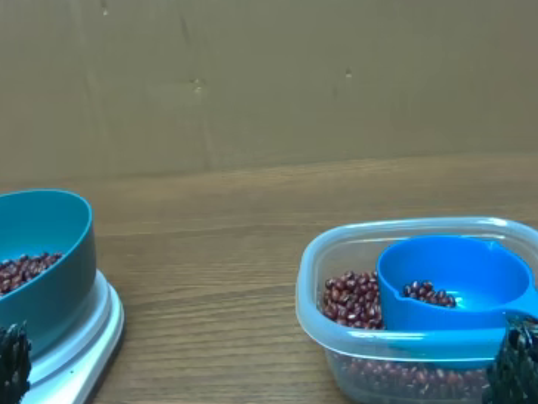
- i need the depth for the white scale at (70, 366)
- 32.4 centimetres
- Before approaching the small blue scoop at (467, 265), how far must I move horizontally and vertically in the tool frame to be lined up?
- 13.4 centimetres to the right, 11.6 centimetres down
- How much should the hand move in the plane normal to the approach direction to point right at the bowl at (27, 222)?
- 20.1 centimetres to the left, 13.0 centimetres down
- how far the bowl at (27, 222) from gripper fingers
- 36.5 centimetres
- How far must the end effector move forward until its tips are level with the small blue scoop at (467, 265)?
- 19.5 centimetres
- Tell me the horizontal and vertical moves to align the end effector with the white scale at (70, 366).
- 13.3 centimetres to the left, 18.0 centimetres down
